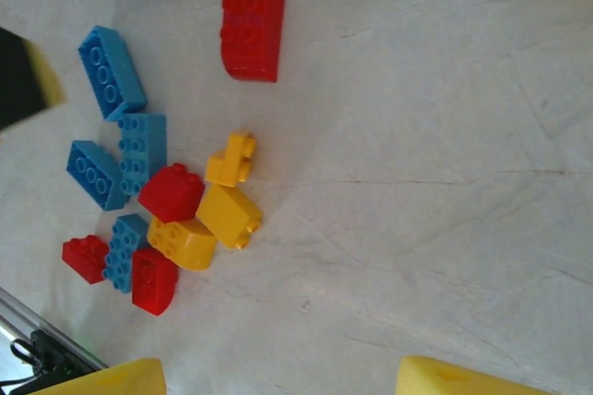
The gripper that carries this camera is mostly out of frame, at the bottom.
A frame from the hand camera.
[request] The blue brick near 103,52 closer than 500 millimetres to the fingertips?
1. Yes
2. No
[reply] 1
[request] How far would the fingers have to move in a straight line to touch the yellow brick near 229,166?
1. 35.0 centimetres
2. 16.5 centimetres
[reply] 2
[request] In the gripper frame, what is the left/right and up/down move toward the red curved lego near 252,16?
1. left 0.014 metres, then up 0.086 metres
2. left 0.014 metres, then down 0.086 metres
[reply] 1
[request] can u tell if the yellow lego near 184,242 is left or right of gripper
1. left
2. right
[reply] 1
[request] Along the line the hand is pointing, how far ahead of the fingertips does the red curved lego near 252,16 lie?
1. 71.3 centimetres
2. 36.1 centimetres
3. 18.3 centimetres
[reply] 3
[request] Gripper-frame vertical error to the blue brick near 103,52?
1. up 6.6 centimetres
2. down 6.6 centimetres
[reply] 1
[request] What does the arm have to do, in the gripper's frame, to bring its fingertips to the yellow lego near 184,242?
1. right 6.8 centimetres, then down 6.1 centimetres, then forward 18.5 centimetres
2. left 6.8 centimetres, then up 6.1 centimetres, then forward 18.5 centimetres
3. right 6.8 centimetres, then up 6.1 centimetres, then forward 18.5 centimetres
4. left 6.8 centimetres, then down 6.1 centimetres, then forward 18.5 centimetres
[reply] 4
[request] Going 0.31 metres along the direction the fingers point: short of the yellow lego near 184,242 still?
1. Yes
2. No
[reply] 2
